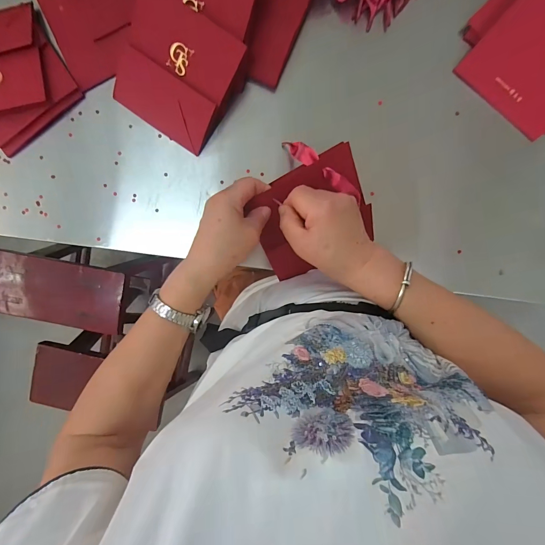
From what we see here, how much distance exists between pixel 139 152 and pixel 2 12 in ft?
0.882

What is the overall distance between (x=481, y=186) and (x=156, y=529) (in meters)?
0.545

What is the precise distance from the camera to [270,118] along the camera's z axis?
429 mm

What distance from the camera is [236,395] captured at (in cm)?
19.8

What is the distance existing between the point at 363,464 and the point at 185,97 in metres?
0.425

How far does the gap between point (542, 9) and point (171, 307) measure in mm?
531

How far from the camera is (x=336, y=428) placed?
0.593ft

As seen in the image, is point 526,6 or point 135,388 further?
point 526,6

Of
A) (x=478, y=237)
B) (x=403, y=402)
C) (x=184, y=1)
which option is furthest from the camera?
(x=478, y=237)

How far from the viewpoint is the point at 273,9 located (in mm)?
386

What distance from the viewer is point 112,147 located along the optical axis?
0.417 m

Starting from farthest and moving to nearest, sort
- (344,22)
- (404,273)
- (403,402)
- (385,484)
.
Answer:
(344,22) > (404,273) > (403,402) > (385,484)

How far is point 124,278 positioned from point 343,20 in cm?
64.4

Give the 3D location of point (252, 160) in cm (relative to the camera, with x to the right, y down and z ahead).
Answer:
(-3.0, -15.6, 42.7)

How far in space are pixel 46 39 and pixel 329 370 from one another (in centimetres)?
55.0

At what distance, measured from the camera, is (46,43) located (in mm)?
400

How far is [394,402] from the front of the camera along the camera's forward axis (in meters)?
0.195

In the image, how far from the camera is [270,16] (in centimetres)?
38.9

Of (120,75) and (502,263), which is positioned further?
(502,263)

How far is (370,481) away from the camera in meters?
0.154

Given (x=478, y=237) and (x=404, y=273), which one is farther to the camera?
(x=478, y=237)

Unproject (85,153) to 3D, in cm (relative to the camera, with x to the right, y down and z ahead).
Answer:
(-26.5, -16.8, 41.7)

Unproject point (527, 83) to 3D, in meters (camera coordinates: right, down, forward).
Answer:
(0.315, -0.234, 0.401)
